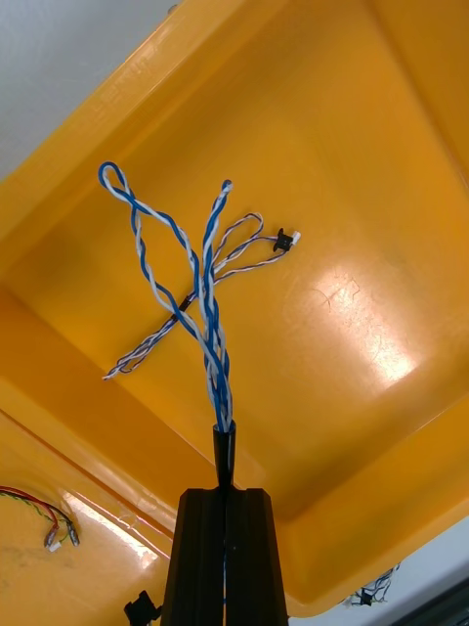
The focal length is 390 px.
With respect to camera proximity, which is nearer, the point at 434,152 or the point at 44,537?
the point at 434,152

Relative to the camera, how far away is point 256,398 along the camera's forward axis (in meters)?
0.288

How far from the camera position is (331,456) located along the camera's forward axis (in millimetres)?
317

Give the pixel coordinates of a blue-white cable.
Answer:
(215, 361)

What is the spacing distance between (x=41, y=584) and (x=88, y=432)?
211mm

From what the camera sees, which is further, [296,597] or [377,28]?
[296,597]

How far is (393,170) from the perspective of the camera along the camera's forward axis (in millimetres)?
242

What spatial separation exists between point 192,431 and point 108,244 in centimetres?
15.1

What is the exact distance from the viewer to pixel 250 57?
0.212 metres

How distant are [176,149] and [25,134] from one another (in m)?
0.084

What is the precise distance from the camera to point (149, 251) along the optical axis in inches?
9.53

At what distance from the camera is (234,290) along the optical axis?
0.257 metres

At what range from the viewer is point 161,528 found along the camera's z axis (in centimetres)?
23.7

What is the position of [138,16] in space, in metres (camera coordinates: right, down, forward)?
(-0.046, -0.157, 0.201)

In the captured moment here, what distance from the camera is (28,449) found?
0.207 m

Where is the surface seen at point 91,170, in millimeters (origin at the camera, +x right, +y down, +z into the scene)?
(-71, -75, 203)

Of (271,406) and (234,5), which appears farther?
(271,406)

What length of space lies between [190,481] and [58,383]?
11.2cm
